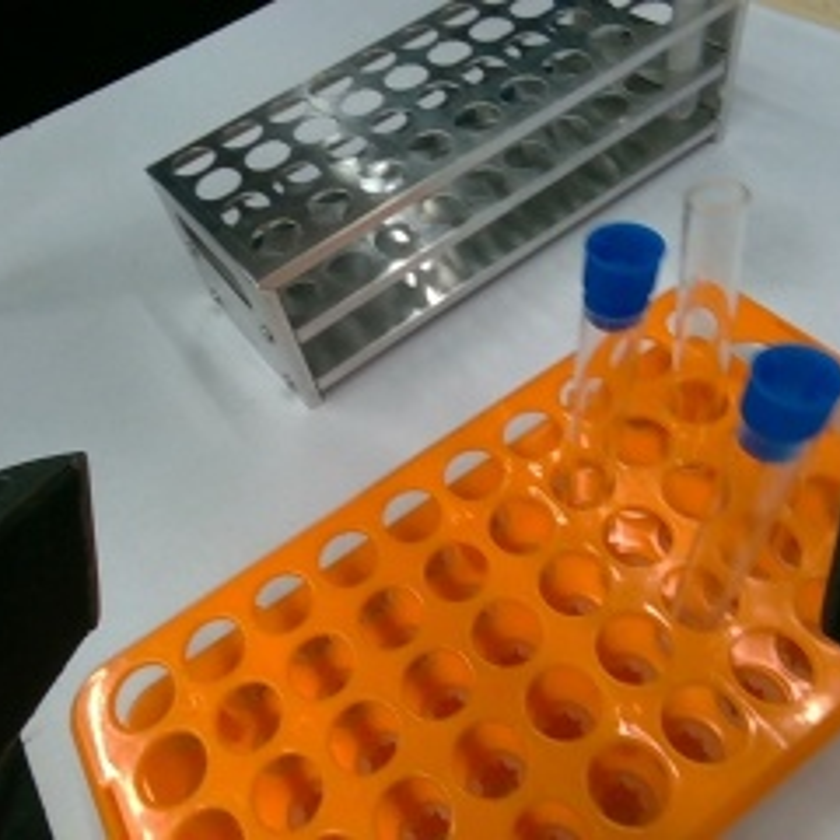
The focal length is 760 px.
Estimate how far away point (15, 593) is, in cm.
7.5
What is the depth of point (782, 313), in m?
0.30
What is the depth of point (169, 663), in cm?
21.2
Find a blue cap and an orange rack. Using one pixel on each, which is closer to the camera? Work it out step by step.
Blue cap: at (624, 246), depth ≈ 15.8 cm
Orange rack: at (435, 680), depth ≈ 19.9 cm
Comparison: 15.8 < 19.9
Closer: blue cap
